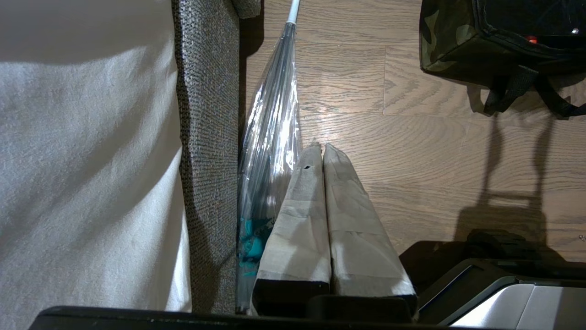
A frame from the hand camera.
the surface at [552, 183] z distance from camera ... 55 centimeters
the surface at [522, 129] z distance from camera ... 55 centimeters
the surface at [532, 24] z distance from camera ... 40 centimeters
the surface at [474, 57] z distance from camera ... 45 centimeters
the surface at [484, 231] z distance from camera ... 54 centimeters
